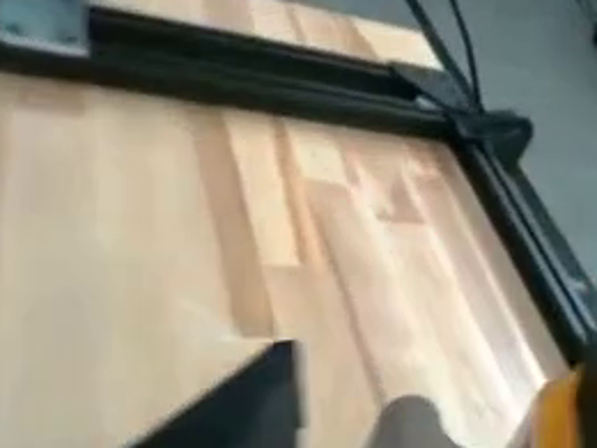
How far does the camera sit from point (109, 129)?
471mm

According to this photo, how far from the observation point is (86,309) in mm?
367

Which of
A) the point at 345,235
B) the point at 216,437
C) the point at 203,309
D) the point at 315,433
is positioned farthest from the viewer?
the point at 345,235

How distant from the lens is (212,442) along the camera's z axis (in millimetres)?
74

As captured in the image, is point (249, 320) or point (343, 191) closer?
point (249, 320)

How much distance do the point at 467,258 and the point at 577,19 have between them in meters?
3.41

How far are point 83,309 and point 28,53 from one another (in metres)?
0.19

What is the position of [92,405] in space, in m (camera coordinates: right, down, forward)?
(-0.088, 0.079, 0.330)

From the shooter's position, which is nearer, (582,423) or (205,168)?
(582,423)

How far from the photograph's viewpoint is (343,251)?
45.7cm

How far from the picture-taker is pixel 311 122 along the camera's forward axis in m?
0.55

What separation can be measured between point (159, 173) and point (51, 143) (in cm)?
6.1

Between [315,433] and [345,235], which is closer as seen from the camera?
[315,433]

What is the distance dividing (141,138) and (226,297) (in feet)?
0.43

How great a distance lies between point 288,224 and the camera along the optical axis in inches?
18.11

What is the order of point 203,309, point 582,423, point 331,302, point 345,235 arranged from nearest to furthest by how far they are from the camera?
point 582,423 < point 203,309 < point 331,302 < point 345,235

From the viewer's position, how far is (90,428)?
0.32 m

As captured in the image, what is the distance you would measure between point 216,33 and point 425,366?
295mm

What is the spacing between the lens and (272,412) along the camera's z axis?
0.09 m

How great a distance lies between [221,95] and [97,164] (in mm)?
114

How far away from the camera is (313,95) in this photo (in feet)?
1.80

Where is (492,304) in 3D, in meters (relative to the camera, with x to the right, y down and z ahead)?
(0.123, 0.051, 0.463)

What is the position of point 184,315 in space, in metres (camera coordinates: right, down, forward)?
(-0.056, 0.046, 0.383)
